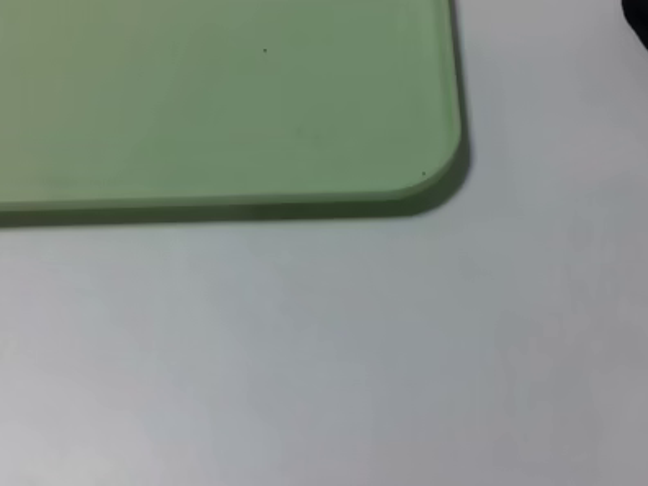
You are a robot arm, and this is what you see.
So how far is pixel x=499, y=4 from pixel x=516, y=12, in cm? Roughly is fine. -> 1 centimetre
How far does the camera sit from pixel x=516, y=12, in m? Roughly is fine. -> 0.46 metres
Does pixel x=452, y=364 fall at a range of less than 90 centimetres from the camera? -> yes
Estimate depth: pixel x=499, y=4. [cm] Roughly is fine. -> 46 centimetres
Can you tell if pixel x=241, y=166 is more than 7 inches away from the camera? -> yes
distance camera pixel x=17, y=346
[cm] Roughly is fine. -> 39 centimetres
